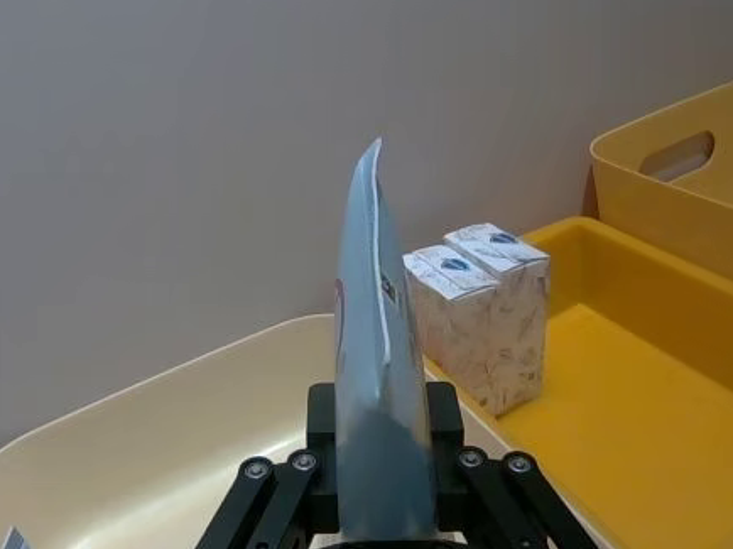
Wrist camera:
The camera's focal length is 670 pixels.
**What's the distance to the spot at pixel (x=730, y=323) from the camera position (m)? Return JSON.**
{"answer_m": 0.373}

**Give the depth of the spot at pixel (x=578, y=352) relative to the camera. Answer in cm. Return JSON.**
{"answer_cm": 45.0}

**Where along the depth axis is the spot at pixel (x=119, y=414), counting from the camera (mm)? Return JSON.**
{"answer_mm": 380}

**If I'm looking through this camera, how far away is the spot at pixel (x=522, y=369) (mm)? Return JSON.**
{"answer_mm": 400}

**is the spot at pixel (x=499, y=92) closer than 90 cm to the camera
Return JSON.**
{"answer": true}

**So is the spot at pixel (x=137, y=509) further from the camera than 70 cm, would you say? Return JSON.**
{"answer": false}

